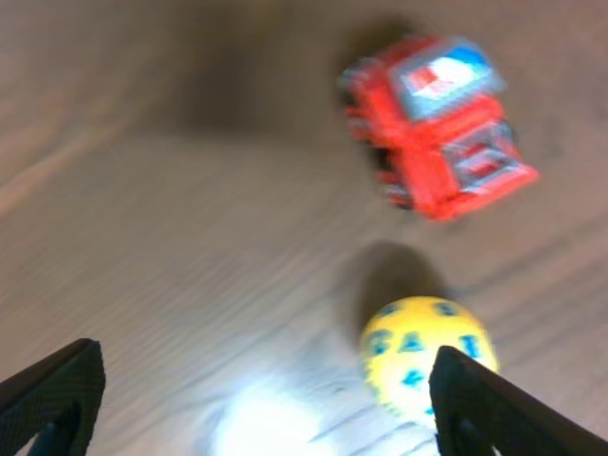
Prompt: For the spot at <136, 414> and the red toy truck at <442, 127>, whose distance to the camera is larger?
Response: spot at <136, 414>

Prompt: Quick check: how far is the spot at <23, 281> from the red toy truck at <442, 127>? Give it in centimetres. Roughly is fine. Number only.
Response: 26

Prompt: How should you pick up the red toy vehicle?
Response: Grip it gently by its sides.

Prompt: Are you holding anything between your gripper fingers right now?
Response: No, nothing is held.

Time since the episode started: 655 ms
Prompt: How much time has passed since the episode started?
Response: 655 ms have passed since the episode started.

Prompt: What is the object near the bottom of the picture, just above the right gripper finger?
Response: A yellow ball with blue markings

